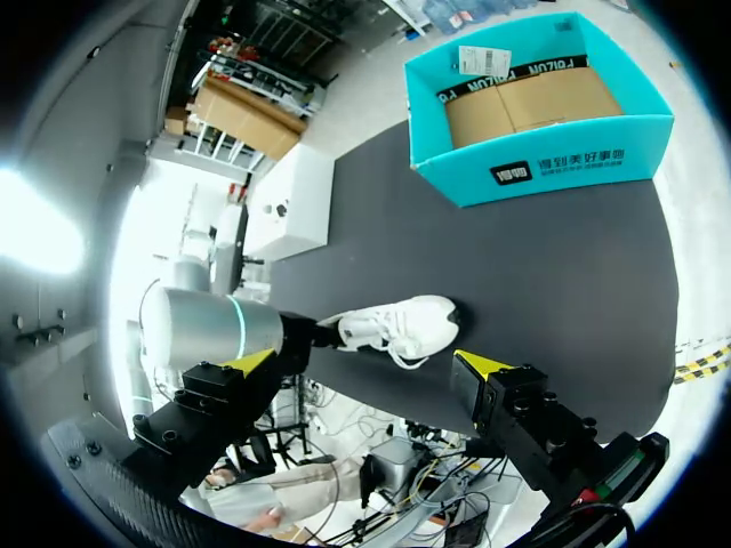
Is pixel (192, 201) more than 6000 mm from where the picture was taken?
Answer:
no
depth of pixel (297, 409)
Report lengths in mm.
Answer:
approx. 1882 mm
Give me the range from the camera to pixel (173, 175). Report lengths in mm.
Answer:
approx. 3533 mm
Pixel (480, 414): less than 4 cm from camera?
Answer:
no
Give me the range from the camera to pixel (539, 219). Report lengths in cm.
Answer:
approx. 30.6 cm
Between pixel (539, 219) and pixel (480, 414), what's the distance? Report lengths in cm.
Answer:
approx. 34.9 cm
